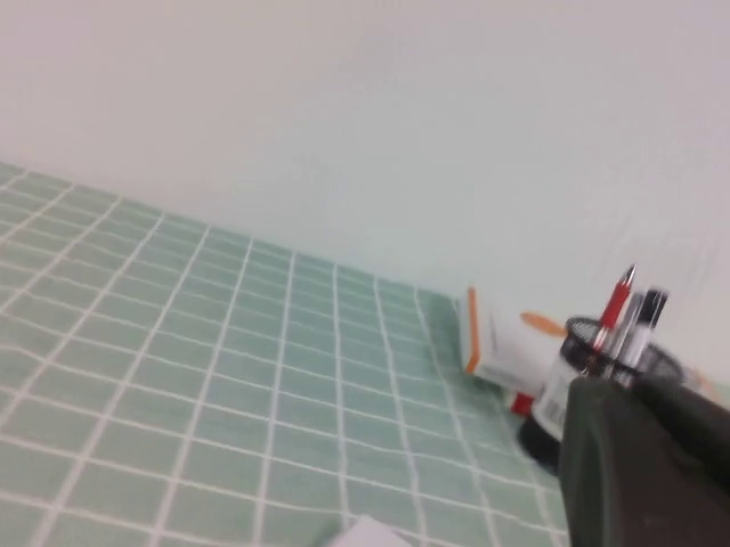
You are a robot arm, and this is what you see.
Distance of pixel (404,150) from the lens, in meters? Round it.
0.74
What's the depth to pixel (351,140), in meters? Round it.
0.73
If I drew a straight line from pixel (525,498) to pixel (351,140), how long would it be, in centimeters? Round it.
41
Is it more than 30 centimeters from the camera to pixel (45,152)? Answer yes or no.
Yes
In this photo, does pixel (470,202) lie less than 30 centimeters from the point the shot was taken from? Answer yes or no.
No
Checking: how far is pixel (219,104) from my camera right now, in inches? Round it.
28
